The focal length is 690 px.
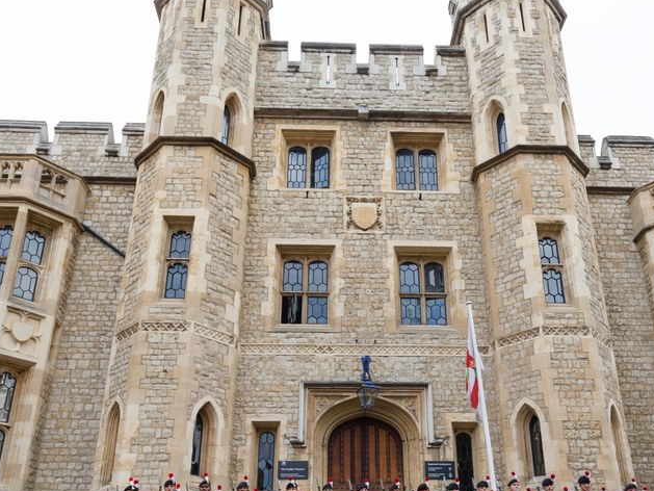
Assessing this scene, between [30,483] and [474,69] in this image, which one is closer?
[30,483]

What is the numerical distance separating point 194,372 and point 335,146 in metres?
6.24

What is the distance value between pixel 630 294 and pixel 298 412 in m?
7.50

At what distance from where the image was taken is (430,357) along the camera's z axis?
1314 cm

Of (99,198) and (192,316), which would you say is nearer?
(192,316)

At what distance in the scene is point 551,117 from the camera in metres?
14.6

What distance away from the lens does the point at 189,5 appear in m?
16.1

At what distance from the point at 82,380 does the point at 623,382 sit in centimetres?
1065

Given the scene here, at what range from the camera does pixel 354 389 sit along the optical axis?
12.8 metres

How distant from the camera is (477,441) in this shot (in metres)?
12.4

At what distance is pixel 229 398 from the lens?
12468 mm

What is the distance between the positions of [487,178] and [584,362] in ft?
14.9

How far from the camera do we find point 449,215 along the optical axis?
14.7 metres

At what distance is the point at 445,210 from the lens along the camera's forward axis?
48.4 feet

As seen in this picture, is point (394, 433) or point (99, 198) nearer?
point (394, 433)

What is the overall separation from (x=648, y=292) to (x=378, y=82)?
7.83 m

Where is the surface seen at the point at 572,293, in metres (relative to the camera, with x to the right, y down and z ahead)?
(4.71, 0.92, 12.85)

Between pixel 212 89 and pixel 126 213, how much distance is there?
10.9ft

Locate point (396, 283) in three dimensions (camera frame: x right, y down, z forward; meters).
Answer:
(1.45, 0.78, 14.04)

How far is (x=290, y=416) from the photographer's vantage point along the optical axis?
1268 centimetres

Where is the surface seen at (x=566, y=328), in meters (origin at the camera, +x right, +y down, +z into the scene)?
(4.41, 1.52, 12.35)
